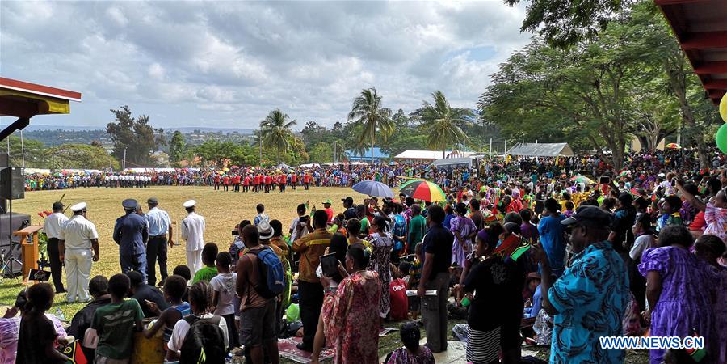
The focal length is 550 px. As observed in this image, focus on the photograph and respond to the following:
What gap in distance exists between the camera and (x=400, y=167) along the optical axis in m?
53.5

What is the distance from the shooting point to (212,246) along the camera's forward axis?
565 centimetres

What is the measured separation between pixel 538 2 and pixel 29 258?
35.2 ft

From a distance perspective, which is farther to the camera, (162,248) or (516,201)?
(516,201)

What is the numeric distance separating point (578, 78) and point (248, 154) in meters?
50.3

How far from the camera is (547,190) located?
1984cm

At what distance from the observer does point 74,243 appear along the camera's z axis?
8.23 meters

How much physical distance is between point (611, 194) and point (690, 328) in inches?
321

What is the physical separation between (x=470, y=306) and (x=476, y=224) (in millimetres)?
4686

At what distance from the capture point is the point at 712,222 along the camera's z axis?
222 inches

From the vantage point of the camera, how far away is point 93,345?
4273 mm

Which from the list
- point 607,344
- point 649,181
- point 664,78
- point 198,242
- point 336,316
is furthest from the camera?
point 664,78

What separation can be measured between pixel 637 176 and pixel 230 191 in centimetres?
2596

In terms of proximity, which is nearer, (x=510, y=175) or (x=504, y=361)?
(x=504, y=361)

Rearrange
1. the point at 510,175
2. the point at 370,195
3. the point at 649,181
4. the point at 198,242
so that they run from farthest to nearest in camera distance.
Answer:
1. the point at 510,175
2. the point at 649,181
3. the point at 370,195
4. the point at 198,242

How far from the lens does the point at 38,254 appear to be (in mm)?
10203

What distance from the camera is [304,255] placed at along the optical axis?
5.78 meters

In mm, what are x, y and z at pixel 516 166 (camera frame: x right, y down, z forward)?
(10961, -1128, 39406)

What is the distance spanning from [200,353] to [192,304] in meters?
0.35

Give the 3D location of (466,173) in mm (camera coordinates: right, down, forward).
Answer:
(6860, -565, 36656)

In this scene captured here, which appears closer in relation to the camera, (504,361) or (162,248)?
(504,361)

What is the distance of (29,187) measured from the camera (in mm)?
46625

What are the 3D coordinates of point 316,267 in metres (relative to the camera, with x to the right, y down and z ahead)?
(-0.49, 0.89, 5.76)
